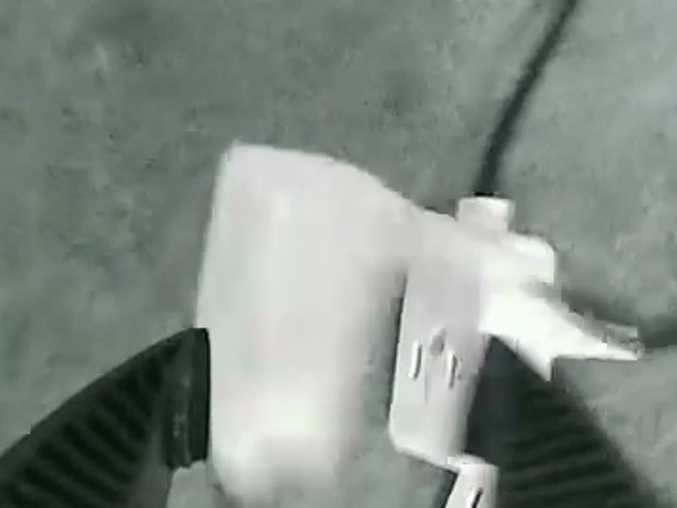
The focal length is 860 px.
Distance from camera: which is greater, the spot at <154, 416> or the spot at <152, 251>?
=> spot at <152, 251>
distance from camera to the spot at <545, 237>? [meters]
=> 0.223
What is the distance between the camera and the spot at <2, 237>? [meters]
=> 0.176
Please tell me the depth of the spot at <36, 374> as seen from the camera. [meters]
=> 0.179
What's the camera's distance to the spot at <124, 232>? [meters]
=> 0.185
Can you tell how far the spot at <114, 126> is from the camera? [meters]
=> 0.185
